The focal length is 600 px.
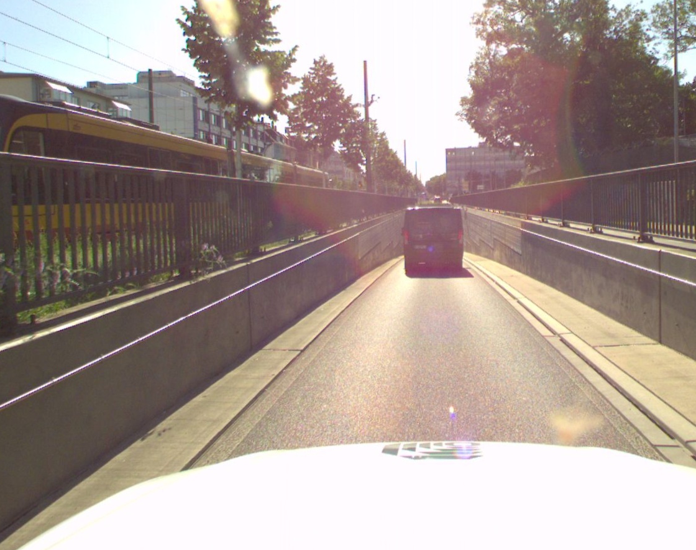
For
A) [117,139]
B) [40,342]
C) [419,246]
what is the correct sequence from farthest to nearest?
[419,246] → [117,139] → [40,342]

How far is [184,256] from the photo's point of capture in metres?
6.12

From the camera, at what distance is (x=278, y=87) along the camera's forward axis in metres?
12.0

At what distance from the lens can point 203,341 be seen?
5977 millimetres

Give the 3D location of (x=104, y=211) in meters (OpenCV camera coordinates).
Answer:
(-1.77, -0.48, 4.67)

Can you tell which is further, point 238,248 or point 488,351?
point 238,248

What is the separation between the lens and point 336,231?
1436 cm

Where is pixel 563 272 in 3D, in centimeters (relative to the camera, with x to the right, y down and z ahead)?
(443, -5, 1192)

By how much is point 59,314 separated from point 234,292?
110 inches

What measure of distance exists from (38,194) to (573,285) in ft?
31.2

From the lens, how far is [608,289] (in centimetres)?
875

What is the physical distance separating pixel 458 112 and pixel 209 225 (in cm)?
5334

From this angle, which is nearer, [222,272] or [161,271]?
[161,271]

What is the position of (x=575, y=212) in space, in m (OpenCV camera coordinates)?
(4.57, -1.23, 11.54)

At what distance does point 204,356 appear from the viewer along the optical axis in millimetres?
6036

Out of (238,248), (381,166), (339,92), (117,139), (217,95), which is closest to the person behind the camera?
(238,248)

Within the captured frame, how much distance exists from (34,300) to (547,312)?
25.3 ft

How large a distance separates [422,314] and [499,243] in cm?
1426

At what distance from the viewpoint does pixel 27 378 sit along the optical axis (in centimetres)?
354

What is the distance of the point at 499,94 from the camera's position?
58.4m

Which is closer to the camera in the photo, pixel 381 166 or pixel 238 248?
pixel 238 248

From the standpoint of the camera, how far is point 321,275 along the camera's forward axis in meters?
12.0

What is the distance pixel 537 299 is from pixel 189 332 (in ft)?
24.3
